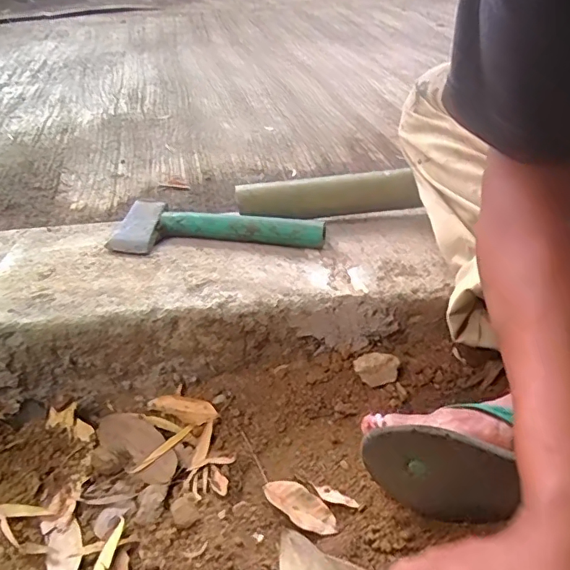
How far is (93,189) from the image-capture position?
0.93 meters

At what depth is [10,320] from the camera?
485 millimetres

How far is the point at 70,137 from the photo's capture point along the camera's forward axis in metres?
1.16

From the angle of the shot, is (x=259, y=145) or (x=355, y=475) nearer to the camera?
(x=355, y=475)

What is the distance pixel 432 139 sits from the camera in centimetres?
57.8

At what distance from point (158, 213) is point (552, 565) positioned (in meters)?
0.54

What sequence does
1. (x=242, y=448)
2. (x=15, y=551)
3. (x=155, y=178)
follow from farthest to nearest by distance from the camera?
1. (x=155, y=178)
2. (x=242, y=448)
3. (x=15, y=551)

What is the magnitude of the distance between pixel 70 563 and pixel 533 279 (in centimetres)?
40.9

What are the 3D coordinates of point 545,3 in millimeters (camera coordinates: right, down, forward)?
(135, -146, 261)

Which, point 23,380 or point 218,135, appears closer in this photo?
point 23,380

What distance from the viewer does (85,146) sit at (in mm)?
1116

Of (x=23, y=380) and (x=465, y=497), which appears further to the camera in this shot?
(x=23, y=380)

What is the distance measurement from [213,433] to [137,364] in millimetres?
111

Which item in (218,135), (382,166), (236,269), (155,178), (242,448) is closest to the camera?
(242,448)

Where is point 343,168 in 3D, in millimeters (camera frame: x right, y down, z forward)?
(123, -250, 1055)

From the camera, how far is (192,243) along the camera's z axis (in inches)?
24.59

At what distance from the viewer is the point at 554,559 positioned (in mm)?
240

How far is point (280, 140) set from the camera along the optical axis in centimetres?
116.7

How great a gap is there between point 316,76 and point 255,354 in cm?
144.0

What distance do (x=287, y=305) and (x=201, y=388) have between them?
0.14 m

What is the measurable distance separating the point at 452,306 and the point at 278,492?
245 mm

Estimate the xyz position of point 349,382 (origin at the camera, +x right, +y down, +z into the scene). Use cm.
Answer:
(6.8, 10.3, 54.1)

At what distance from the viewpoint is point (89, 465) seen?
0.48 metres
